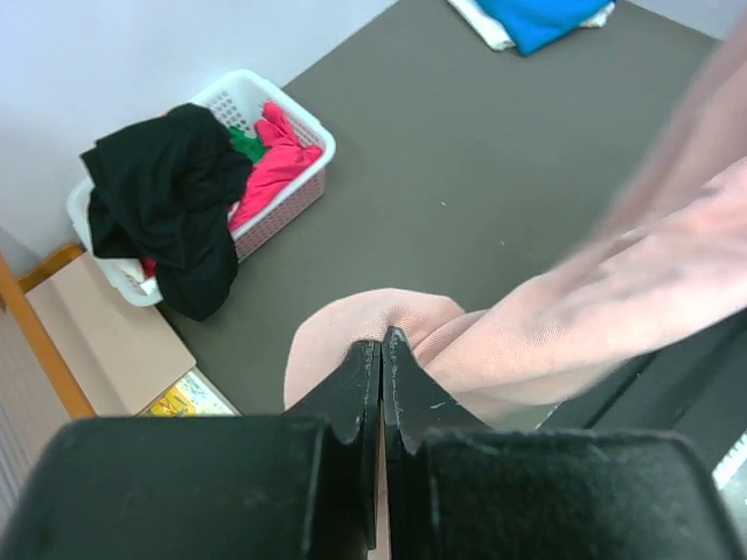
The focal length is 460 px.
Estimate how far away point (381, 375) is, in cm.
10.4
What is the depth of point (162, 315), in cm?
68.0
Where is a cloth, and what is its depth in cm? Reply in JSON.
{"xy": [167, 174], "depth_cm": 49.3}
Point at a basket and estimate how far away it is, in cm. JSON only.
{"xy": [237, 98], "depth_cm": 73.8}
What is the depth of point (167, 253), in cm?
53.8
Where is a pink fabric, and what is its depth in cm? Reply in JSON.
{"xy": [286, 160], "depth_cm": 59.7}
